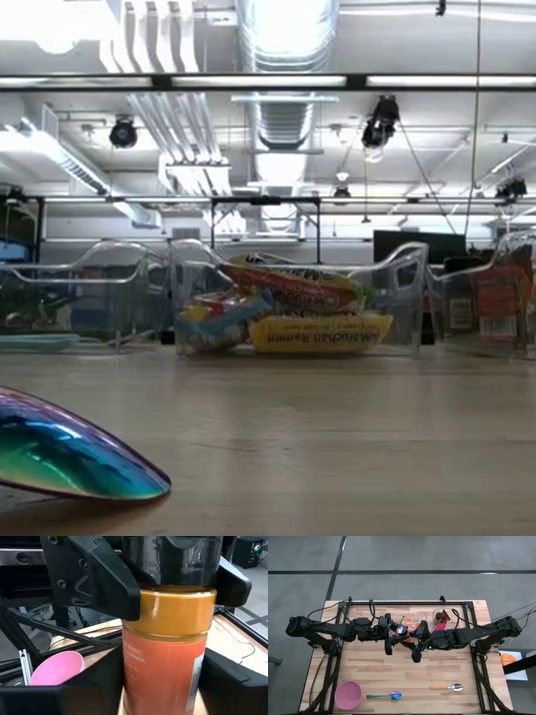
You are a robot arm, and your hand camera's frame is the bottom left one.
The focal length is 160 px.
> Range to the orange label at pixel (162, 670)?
roughly 68 millimeters
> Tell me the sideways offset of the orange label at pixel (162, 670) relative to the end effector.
left by 4 millimeters
